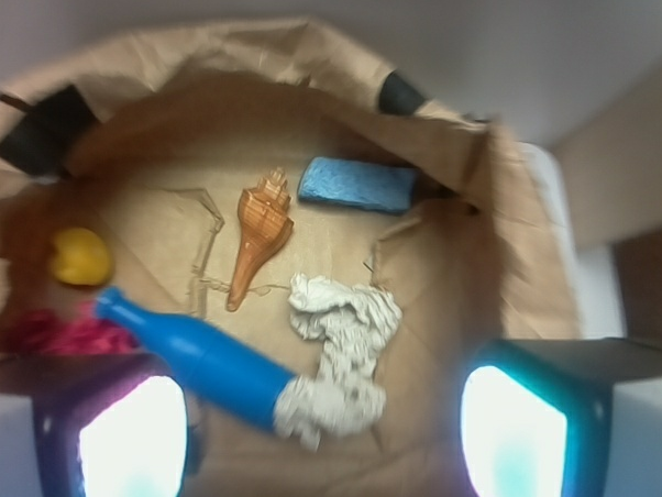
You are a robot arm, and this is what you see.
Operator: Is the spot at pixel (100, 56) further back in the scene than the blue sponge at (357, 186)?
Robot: No
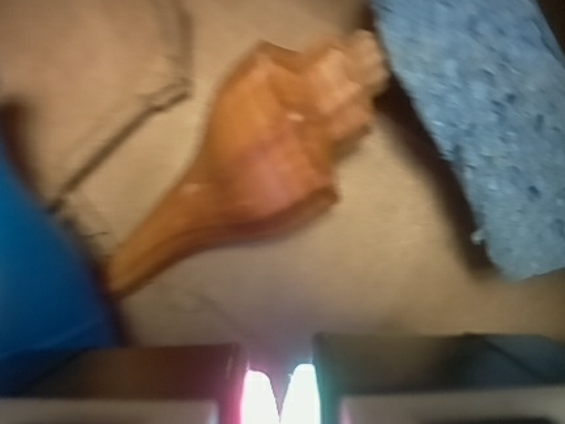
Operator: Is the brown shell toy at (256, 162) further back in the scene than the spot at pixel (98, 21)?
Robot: No
